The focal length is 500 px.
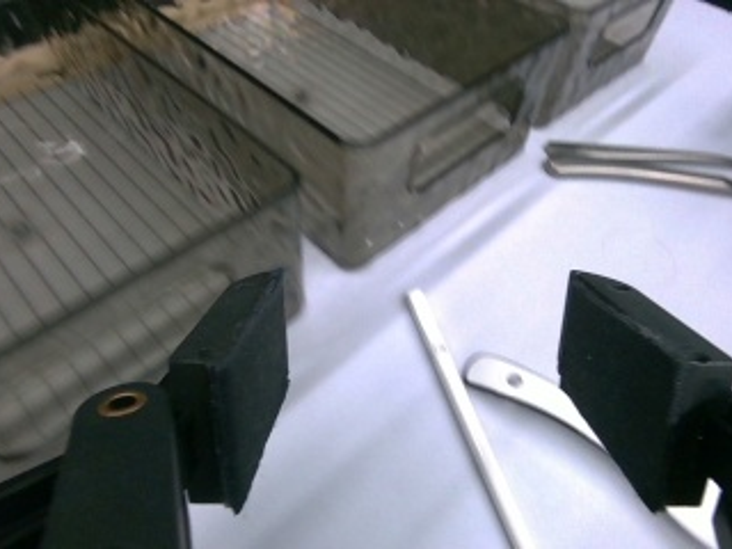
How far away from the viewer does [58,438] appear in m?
0.160

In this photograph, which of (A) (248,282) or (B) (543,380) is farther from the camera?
(B) (543,380)

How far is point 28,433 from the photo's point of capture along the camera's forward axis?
15.0cm

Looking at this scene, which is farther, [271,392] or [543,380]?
[543,380]

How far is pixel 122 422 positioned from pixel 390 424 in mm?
148

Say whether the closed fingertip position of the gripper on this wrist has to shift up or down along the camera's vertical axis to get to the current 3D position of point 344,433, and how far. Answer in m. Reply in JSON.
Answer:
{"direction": "down", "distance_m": 0.055}

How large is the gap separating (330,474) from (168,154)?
18.0 centimetres

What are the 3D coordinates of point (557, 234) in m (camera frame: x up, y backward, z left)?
(0.022, -0.265, -0.103)

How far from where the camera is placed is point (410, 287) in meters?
0.240

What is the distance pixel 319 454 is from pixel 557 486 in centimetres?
9.2

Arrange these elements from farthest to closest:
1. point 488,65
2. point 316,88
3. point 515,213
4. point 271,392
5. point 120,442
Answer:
point 316,88 → point 488,65 → point 515,213 → point 271,392 → point 120,442

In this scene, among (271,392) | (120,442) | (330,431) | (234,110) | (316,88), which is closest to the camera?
(120,442)

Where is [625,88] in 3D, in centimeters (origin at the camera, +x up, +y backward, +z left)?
(13.6, -35.5, -19.0)

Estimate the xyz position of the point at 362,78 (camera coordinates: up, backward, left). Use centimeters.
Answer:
(13.5, -34.2, 0.2)

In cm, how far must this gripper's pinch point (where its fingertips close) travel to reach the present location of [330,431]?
10.3

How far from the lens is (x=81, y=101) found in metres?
0.312

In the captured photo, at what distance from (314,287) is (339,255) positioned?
19mm

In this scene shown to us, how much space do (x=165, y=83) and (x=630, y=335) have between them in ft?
0.683

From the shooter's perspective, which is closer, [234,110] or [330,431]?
[330,431]

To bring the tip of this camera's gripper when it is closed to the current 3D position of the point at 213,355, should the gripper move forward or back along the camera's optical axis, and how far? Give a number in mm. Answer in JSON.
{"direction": "back", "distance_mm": 43}

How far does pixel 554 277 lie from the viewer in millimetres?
247

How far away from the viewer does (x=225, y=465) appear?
7.1cm

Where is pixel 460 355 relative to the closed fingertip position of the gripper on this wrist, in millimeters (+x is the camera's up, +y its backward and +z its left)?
(-28, -106, -29)

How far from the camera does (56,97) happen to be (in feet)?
1.030

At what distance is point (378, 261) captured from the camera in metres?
0.248

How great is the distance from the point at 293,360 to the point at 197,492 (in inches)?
5.58

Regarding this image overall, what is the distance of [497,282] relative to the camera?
0.244 m
